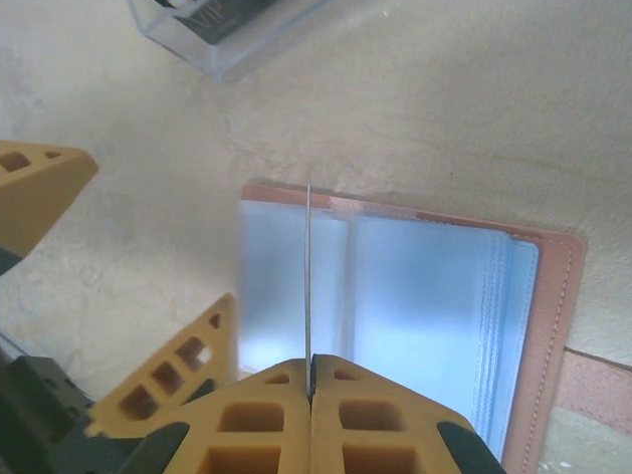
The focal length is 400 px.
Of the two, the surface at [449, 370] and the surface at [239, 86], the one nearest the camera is the surface at [449, 370].
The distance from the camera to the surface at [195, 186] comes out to 25 cm.
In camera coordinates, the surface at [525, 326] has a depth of 14 cm.
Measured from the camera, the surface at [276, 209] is 21 cm away.
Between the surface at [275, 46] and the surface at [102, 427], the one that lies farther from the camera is the surface at [275, 46].
